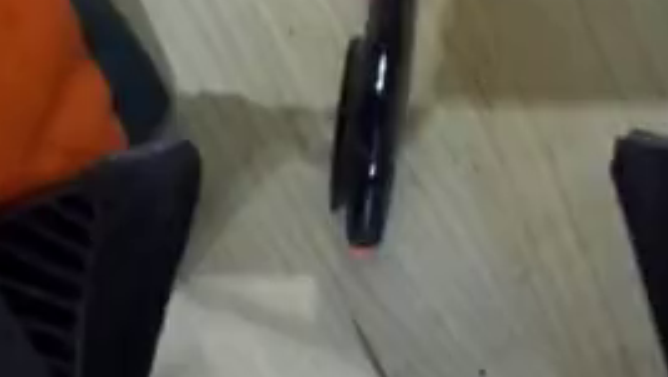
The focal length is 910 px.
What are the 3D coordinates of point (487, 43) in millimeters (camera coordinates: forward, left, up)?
(228, -39, 37)

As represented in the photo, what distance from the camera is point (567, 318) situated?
9.99 inches

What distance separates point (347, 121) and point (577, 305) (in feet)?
0.271

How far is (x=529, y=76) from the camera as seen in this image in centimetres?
22.9

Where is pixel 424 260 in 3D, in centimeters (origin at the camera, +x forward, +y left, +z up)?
(25.3, -2.5, -2.0)

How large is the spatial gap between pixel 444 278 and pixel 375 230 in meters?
0.027

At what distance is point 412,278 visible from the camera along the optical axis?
0.255 m

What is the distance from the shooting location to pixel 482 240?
24.8 cm

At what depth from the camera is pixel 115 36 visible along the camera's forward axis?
0.776ft

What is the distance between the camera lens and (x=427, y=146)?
24.0 centimetres

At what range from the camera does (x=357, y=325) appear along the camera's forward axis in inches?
10.37

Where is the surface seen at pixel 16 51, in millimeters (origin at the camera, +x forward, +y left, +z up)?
(200, 68, 30)

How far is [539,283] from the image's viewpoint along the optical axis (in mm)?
251

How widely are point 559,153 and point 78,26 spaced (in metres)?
0.125

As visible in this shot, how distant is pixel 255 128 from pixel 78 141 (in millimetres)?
47

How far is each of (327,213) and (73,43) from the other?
3.12 inches

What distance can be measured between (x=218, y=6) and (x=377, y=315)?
96 mm

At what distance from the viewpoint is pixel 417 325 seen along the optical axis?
0.260 m
